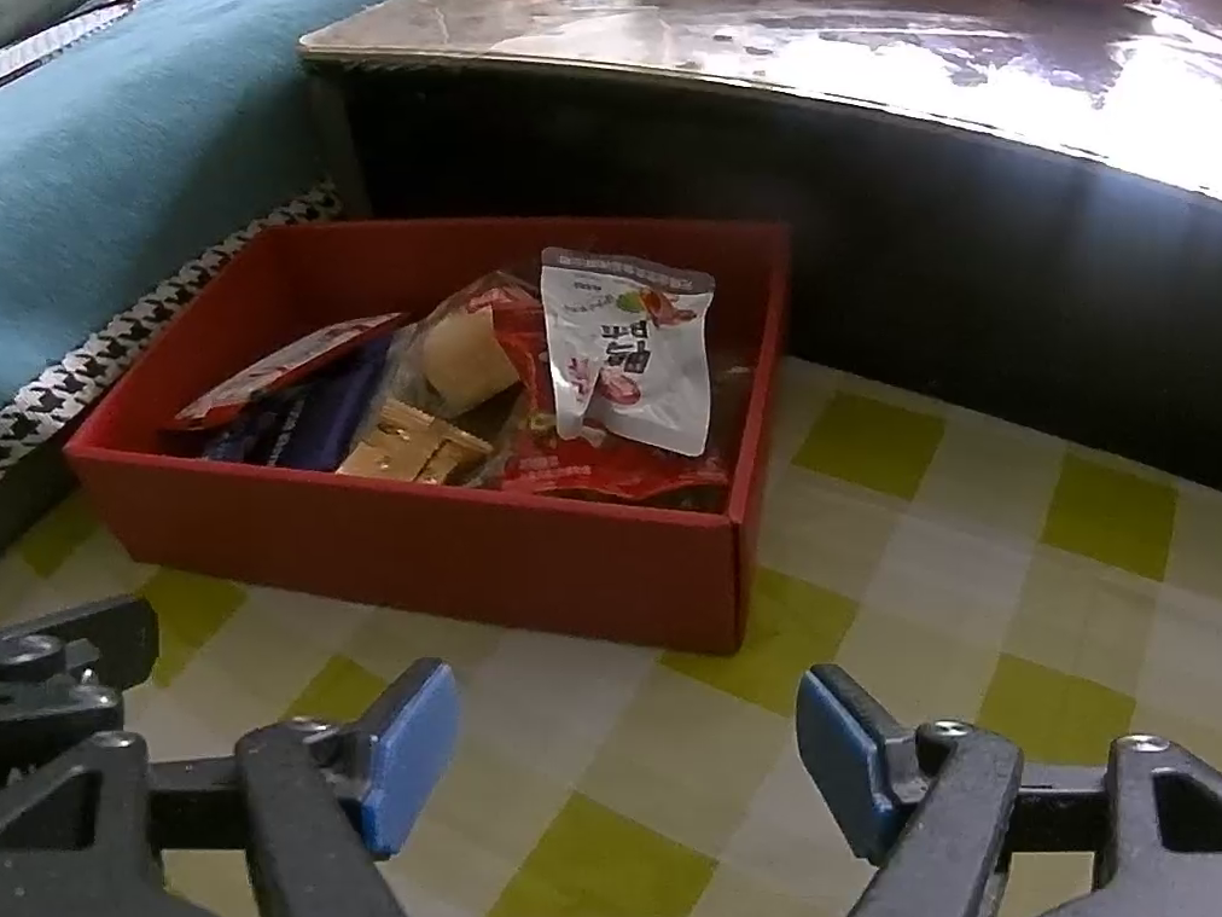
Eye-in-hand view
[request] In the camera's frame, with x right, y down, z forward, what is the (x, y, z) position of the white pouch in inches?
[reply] (0.0, -1.8, 12.8)
